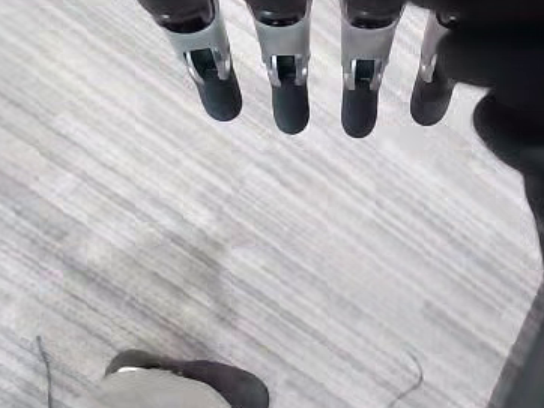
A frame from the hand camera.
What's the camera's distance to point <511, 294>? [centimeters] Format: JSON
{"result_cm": 60.8}

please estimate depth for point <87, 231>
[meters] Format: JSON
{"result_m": 0.589}

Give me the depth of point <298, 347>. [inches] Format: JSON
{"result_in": 22.5}

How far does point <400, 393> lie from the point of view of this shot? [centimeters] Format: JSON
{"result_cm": 56.2}

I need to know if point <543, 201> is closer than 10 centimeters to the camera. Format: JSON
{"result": true}

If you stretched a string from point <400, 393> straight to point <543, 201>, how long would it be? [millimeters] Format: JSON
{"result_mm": 571}

